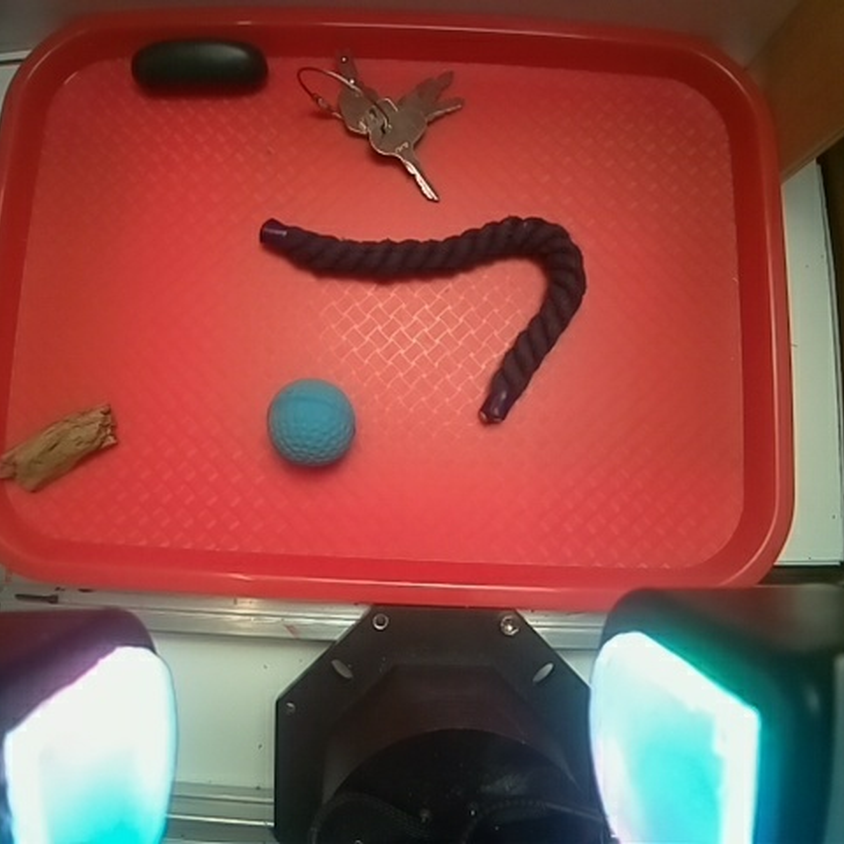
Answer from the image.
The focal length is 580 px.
How far back from the lens is the light-blue dimpled ball? Use m. Answer in a sentence. -> The distance between the camera and the light-blue dimpled ball comes out to 0.277 m.
How far back from the lens is the plastic pickle? Use m. Answer in a sentence. -> The distance between the camera and the plastic pickle comes out to 0.308 m.
How far back from the lens is the red tray? Use m. Answer in a sentence. -> The distance between the camera and the red tray comes out to 0.302 m.
How far back from the lens is the wood chip? Use m. Answer in a sentence. -> The distance between the camera and the wood chip comes out to 0.294 m.
Is the width of the light-blue dimpled ball above 0.02 m? (Y/N) -> Y
What's the actual width across the wood chip? Use m. Answer in a sentence. -> Edge to edge, the wood chip spans 0.025 m.
